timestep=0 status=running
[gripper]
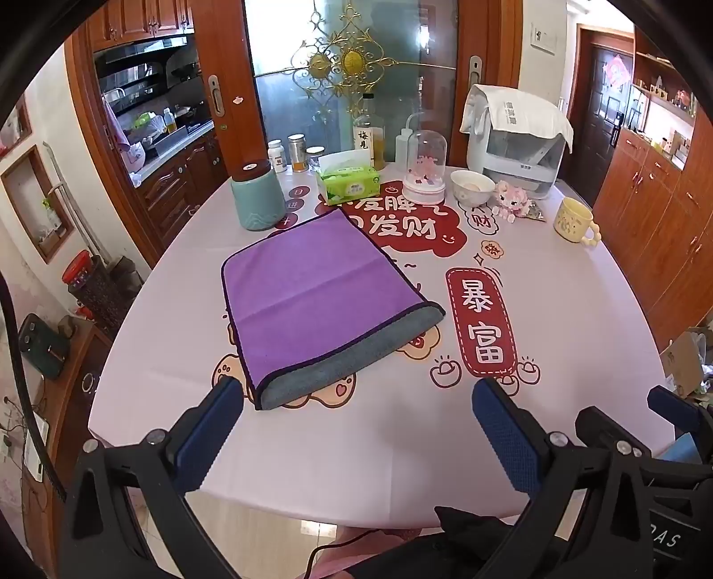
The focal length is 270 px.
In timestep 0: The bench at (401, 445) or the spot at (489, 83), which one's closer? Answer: The bench at (401, 445)
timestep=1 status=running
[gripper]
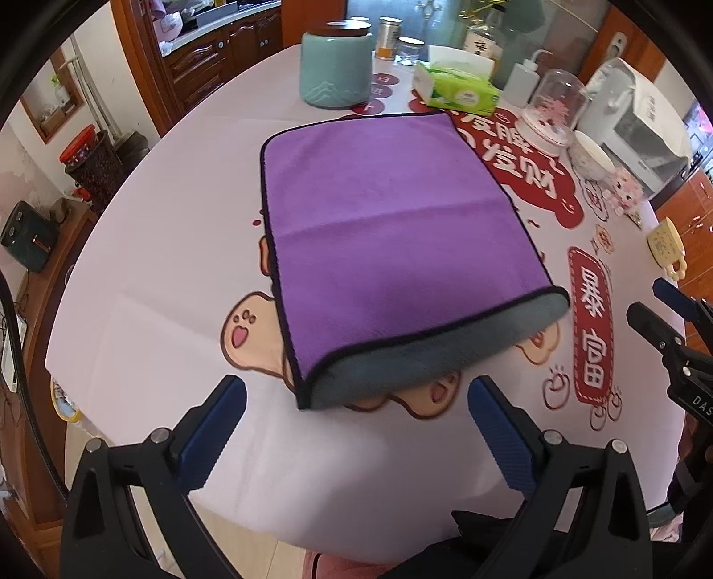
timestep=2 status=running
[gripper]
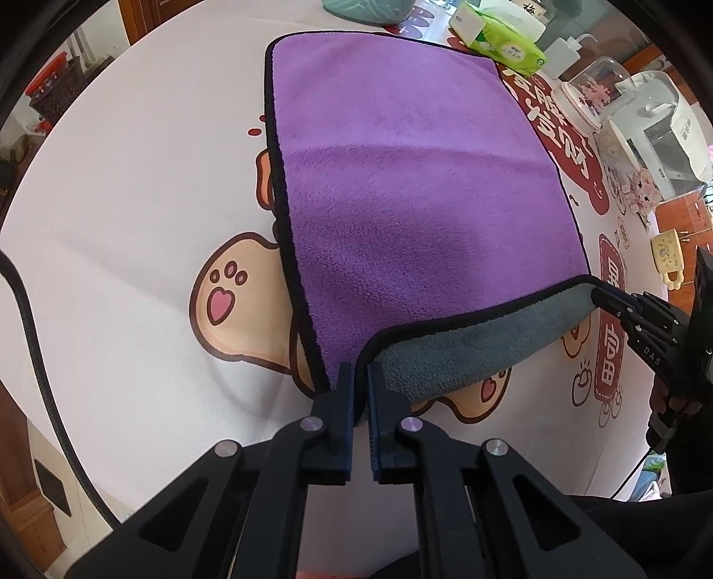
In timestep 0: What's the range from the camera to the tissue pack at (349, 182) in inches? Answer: 23.0 inches
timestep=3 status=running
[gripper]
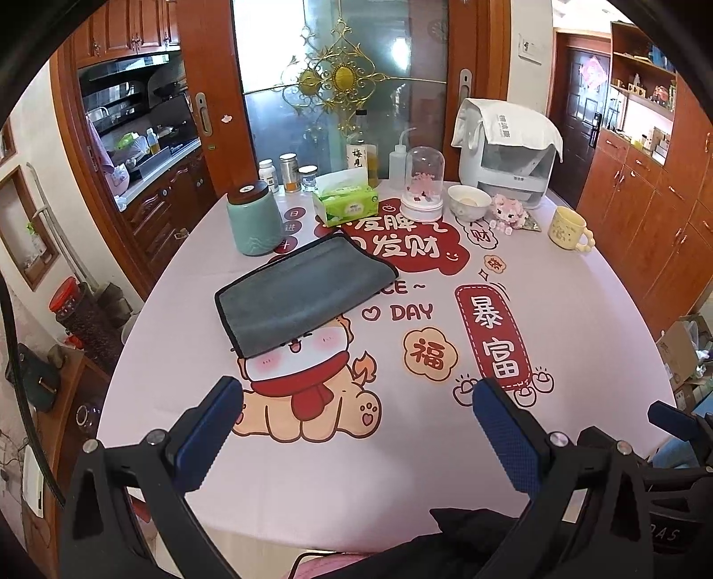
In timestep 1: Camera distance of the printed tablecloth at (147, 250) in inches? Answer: 9.5 inches
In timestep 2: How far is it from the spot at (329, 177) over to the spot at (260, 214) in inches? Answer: 1.8 inches
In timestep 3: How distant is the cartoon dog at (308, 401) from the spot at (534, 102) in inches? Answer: 39.3 inches
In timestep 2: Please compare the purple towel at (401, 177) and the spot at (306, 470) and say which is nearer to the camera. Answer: The spot at (306, 470)
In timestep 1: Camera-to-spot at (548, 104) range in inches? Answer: 11.5 inches
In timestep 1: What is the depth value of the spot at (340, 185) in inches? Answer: 10.9 inches
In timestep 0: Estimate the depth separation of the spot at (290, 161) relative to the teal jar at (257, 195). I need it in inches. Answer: 10.7 inches
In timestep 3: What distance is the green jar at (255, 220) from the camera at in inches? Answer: 19.5 inches
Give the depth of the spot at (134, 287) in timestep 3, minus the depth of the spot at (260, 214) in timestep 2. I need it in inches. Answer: 38.7 inches
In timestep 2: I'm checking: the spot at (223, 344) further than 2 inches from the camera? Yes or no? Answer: Yes
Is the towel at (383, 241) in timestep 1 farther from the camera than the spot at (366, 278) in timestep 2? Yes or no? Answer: Yes
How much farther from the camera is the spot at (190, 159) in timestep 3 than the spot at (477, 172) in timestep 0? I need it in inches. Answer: 34.1 inches
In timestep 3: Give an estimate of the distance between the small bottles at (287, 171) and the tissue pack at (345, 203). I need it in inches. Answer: 10.7 inches
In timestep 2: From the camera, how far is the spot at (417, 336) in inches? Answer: 5.7 inches
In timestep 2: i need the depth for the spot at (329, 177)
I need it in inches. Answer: 6.0 inches
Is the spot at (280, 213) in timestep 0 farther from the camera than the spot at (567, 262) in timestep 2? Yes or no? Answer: Yes
